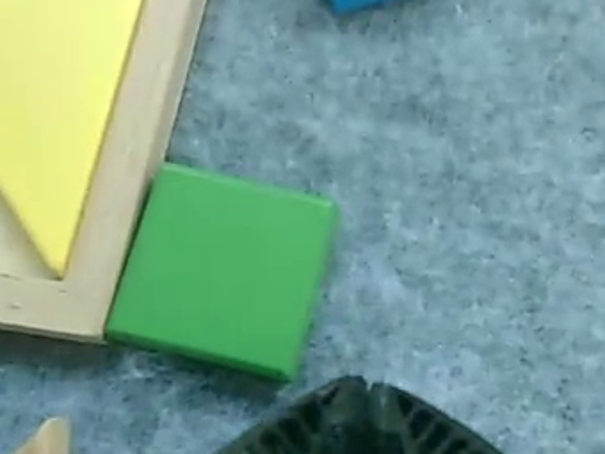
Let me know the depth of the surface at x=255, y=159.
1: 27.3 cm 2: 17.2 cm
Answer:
2: 17.2 cm
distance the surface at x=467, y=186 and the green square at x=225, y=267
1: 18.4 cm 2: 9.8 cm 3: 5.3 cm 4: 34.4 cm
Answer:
3: 5.3 cm
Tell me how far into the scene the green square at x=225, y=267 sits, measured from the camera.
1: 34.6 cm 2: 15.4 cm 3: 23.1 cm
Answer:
2: 15.4 cm
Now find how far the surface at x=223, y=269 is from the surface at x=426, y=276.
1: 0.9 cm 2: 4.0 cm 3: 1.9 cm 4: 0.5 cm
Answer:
2: 4.0 cm
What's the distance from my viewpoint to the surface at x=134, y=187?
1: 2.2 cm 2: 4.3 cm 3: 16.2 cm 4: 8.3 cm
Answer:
3: 16.2 cm
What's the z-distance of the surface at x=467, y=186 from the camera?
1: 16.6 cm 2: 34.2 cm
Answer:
1: 16.6 cm
